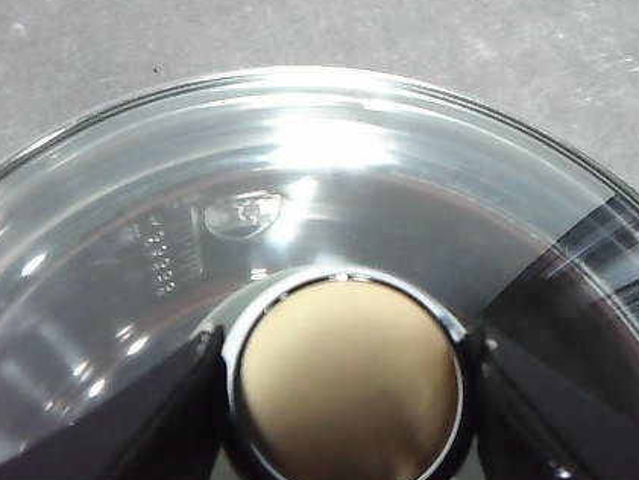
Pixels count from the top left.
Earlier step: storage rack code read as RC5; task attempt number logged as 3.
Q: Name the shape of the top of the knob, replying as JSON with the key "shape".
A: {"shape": "round"}
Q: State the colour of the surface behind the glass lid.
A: The surface is grey.
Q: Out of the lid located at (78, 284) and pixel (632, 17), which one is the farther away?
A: Pixel (632, 17) is more distant.
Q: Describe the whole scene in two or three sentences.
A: A clear glass lid with a shiny rim fills most of the view, with a tan, metal-ringed knob at the bottom centre between two dark gripper fingers. Bright reflections and some faint embossed markings show on the glass. A speckled grey surface is visible behind it.
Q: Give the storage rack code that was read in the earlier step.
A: RC5
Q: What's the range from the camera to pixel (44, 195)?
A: 18.1 centimeters.
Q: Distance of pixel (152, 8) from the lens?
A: Maybe 43.3 centimeters.
